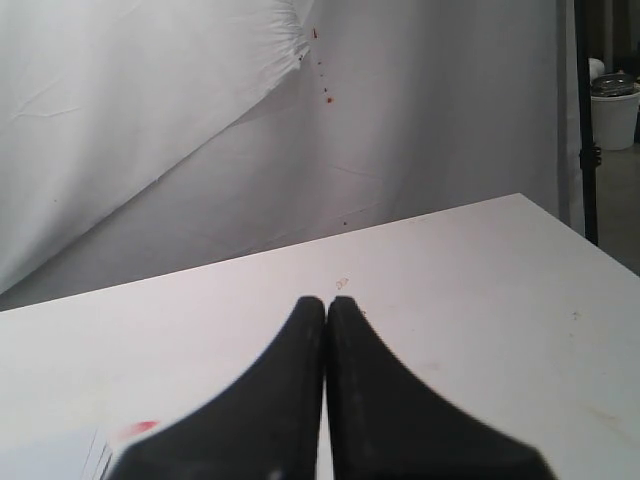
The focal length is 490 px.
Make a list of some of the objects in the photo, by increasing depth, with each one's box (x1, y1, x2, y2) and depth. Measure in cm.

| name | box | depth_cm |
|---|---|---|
| white curtain | [0, 0, 307, 292] | 83.6 |
| black metal pole | [574, 0, 601, 245] | 93.6 |
| white curtain | [0, 0, 574, 308] | 94.4 |
| white bucket | [591, 86, 640, 150] | 239.3 |

